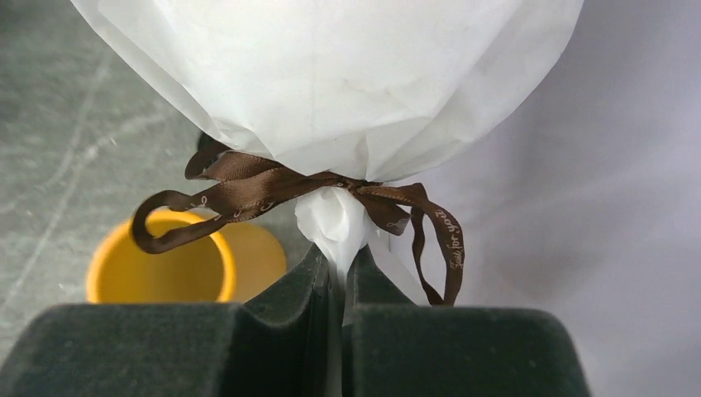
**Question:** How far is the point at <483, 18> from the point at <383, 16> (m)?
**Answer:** 0.020 meters.

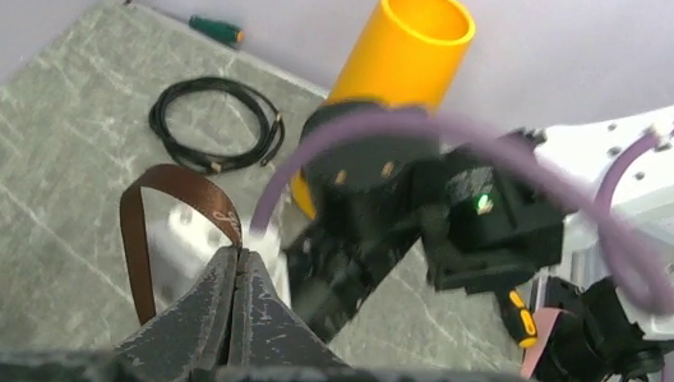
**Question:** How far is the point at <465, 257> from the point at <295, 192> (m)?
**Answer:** 0.360 meters.

